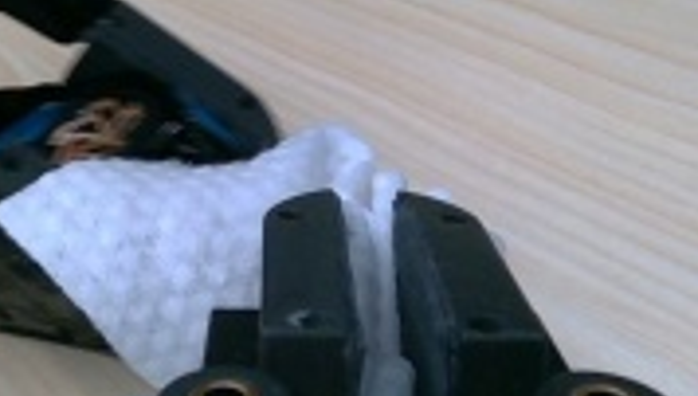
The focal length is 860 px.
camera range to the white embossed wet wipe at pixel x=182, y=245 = 10.3 centimetres
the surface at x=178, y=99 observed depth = 15.3 centimetres
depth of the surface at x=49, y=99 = 15.6 centimetres
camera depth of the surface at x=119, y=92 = 15.4 centimetres
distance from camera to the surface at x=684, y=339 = 17.6 centimetres
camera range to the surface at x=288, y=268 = 8.4 centimetres
